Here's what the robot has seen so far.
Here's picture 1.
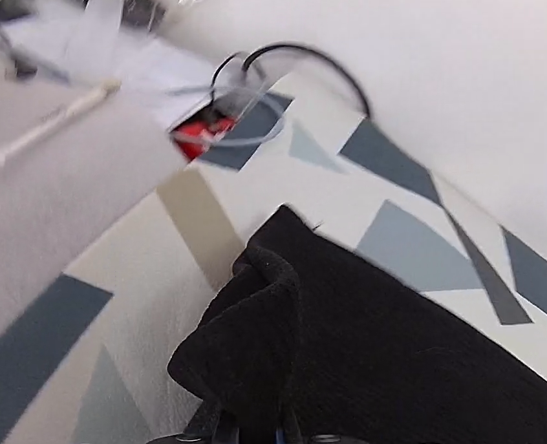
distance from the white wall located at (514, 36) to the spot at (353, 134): 19.2 centimetres
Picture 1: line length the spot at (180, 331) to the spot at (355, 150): 28.1 centimetres
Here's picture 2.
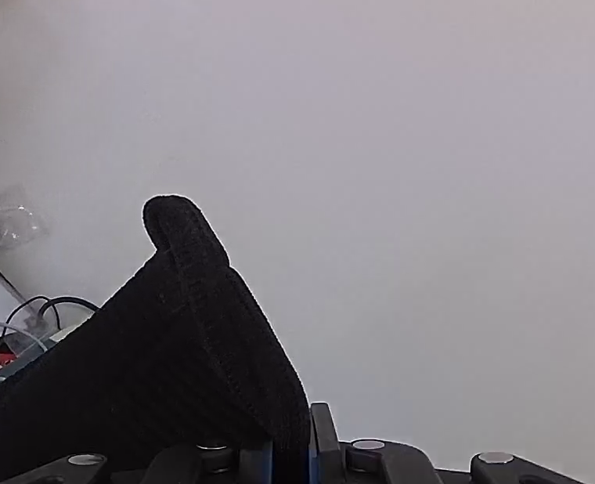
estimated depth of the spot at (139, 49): 61.0 centimetres
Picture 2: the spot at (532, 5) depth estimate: 53.6 centimetres
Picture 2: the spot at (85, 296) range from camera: 65.5 centimetres
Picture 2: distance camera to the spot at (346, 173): 59.2 centimetres
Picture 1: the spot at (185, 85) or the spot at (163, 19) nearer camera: The spot at (185, 85)
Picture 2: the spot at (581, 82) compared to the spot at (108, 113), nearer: The spot at (581, 82)
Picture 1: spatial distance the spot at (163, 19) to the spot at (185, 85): 12.6 centimetres
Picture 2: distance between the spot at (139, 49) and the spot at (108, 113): 8.0 centimetres
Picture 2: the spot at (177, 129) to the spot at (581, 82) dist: 43.3 centimetres
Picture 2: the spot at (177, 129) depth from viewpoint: 61.4 centimetres
